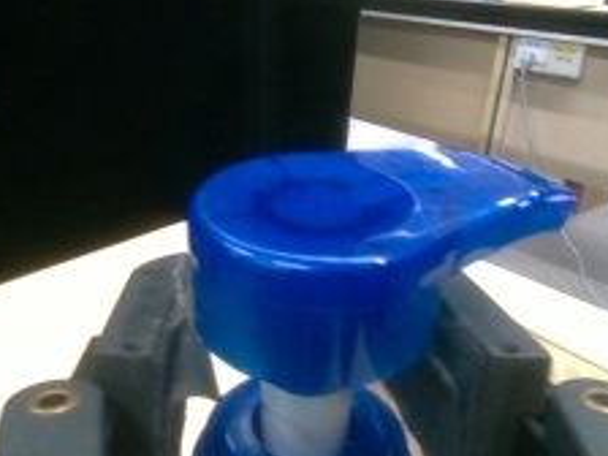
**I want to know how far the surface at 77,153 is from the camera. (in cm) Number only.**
133.9

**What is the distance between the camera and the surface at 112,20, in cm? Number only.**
128.9

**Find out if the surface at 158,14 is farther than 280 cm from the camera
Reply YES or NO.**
NO.

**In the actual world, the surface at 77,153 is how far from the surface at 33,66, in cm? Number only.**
21.9

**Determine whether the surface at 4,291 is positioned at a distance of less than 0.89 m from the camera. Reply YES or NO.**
YES.

